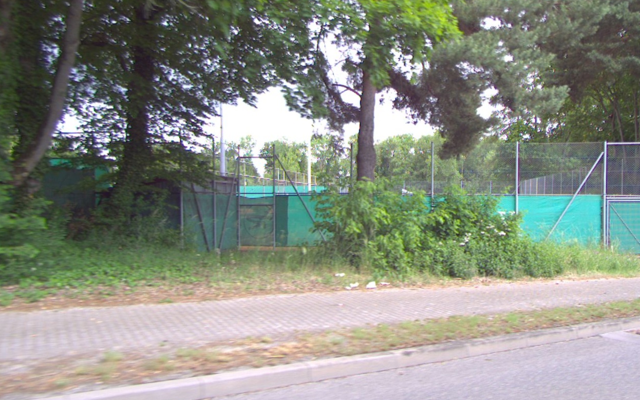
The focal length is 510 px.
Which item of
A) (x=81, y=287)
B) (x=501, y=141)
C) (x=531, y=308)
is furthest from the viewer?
(x=501, y=141)

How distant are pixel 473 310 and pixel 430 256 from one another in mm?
3889

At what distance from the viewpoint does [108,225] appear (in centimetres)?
1344

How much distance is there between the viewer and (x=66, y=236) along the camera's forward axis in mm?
11630

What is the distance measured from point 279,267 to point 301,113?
12.1ft

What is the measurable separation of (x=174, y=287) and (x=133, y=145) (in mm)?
6979

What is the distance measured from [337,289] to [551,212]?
1257 centimetres

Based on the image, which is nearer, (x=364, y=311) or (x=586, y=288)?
(x=364, y=311)

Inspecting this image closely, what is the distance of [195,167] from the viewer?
581 inches

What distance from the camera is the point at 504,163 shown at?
59.0 meters

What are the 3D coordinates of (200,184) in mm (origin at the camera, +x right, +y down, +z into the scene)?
(-4051, -513, 17455)

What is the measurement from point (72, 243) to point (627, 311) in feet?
35.2

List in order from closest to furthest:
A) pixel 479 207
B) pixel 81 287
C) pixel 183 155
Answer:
pixel 81 287 < pixel 479 207 < pixel 183 155

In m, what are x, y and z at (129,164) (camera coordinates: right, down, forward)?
(-5.10, -0.91, 13.93)

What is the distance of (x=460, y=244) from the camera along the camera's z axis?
1110 centimetres

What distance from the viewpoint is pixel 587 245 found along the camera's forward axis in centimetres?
1565

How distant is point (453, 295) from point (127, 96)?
1006 cm

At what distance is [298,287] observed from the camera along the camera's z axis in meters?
8.50

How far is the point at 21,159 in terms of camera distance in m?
9.00

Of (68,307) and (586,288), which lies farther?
(586,288)

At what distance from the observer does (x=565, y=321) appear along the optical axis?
6.66 meters

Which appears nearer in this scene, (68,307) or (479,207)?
(68,307)

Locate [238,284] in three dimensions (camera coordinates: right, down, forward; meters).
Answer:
(-1.35, 1.36, 8.48)
